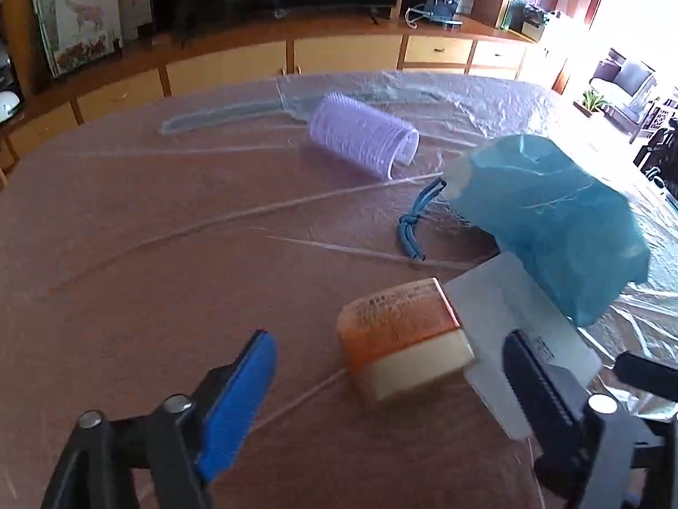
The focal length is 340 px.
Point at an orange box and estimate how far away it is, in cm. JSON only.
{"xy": [404, 340], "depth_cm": 10.5}
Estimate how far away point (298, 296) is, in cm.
15.7
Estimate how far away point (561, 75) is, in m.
2.056
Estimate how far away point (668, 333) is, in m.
0.176
